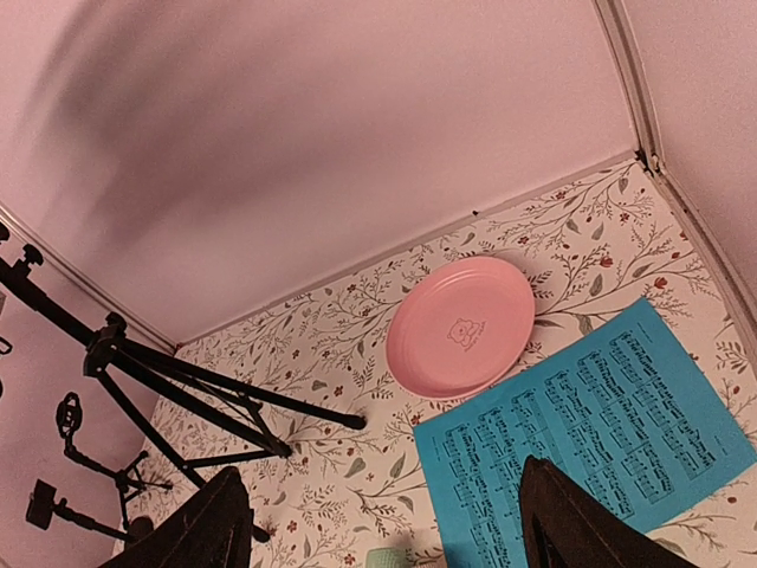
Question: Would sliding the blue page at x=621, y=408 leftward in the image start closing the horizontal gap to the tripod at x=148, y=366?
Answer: Yes

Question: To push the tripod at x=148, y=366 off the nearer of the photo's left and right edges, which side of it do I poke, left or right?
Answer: Right

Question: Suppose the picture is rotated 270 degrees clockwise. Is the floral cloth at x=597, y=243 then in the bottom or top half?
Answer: Top

